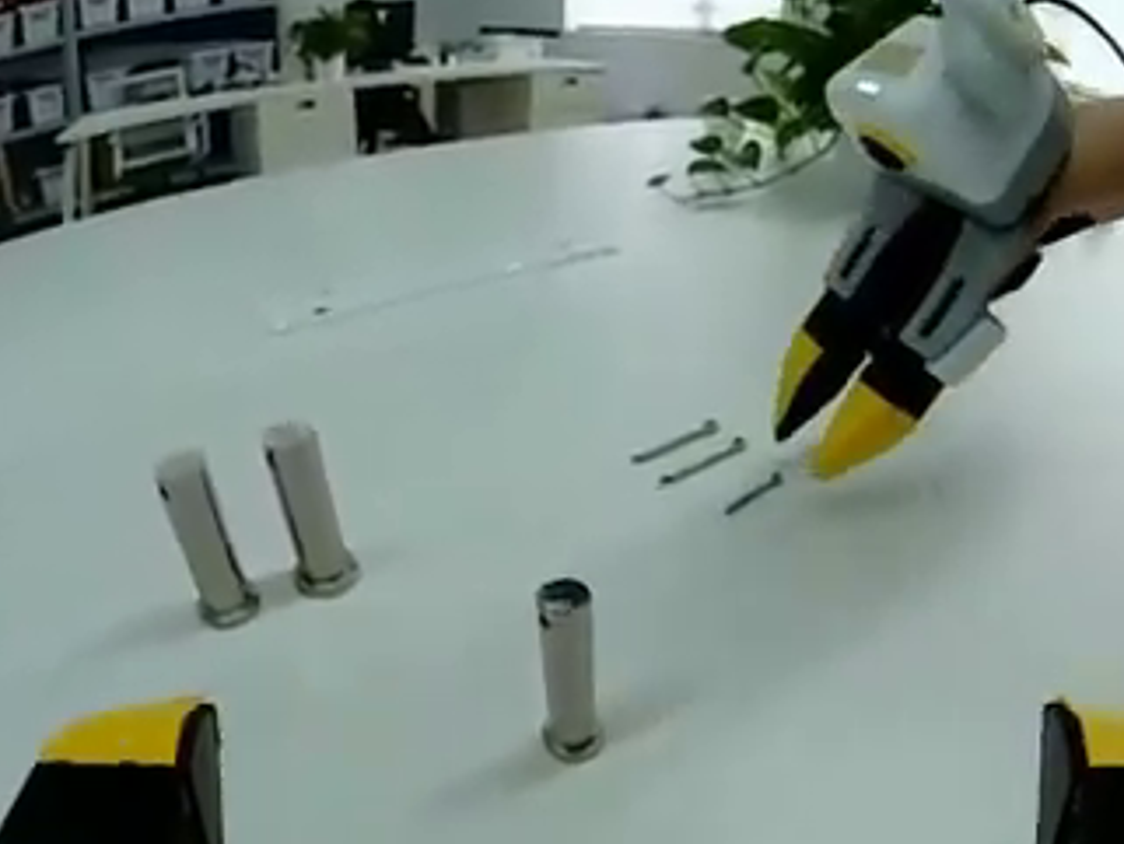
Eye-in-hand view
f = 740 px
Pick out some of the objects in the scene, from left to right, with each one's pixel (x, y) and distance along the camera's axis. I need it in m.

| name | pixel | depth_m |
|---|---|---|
| white storage bin | [47, 106] | 3.473 |
| silver metal cylinder | [183, 478] | 0.211 |
| white storage bin | [208, 68] | 4.060 |
| white storage bin | [250, 64] | 4.233 |
| white office desk | [299, 124] | 2.562 |
| green potted plant | [323, 40] | 2.912 |
| silver metal cylinder | [327, 565] | 0.253 |
| silver metal cylinder | [572, 730] | 0.196 |

